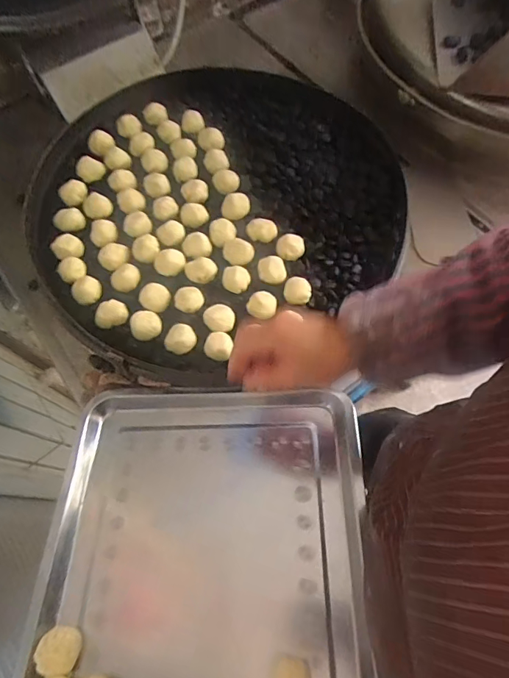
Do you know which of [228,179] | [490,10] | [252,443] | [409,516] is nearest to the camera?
[409,516]

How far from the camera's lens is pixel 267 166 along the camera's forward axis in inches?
27.12

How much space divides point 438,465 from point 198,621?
27.9 centimetres

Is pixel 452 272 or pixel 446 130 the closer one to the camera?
pixel 452 272

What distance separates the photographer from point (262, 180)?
676 mm

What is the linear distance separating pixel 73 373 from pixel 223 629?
14.63 inches

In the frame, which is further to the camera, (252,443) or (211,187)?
(211,187)

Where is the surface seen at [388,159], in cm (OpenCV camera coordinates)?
(20.5, -27.5, 66.6)

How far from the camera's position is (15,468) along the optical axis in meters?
0.874

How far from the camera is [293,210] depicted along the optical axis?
651 millimetres

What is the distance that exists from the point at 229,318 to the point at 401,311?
9.67 inches

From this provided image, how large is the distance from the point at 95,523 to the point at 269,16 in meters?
1.011

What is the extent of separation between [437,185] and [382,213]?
0.215 m

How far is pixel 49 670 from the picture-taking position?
39.7 cm

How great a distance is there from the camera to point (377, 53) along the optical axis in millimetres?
688

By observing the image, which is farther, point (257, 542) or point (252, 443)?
point (252, 443)

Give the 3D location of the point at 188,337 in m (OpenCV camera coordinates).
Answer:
(-0.082, -0.002, 0.544)

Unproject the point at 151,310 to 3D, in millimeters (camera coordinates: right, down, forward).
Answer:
(-136, -37, 576)

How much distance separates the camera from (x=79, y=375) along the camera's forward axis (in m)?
0.605

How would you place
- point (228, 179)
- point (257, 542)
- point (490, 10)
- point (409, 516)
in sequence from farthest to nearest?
point (490, 10) → point (228, 179) → point (257, 542) → point (409, 516)

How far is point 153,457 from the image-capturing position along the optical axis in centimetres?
52.4

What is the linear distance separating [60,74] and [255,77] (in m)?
0.324

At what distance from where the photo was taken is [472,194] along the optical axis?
0.777 meters
